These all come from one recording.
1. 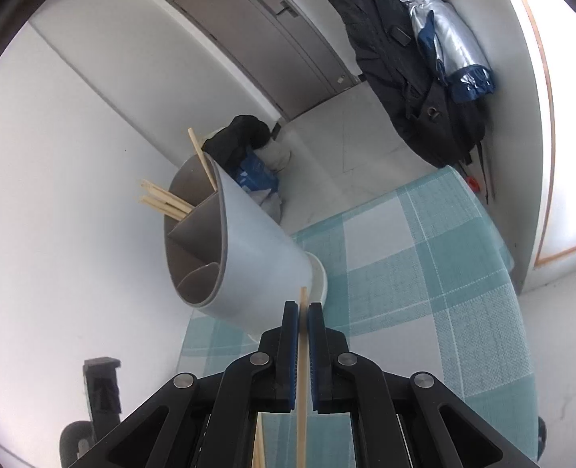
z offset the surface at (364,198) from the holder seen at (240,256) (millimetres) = 781
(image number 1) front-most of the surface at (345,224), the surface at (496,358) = surface at (496,358)
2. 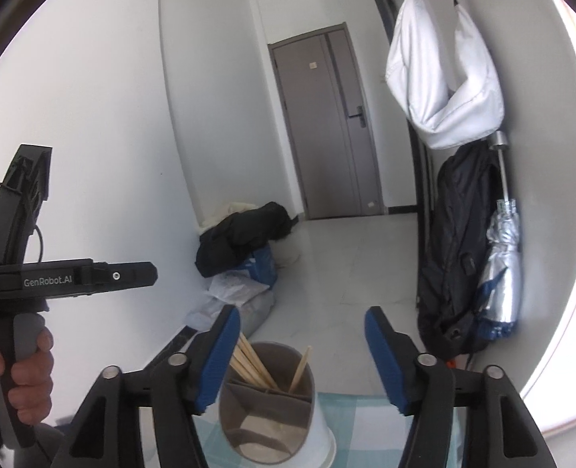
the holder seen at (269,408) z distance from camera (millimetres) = 218
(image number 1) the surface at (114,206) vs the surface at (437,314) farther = surface at (114,206)
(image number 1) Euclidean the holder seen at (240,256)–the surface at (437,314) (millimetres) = 156
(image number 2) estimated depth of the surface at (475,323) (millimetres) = 326
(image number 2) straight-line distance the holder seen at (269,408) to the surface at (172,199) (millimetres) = 1191
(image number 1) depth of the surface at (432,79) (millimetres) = 268
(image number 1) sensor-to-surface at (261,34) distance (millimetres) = 1743
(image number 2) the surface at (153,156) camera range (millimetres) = 1068
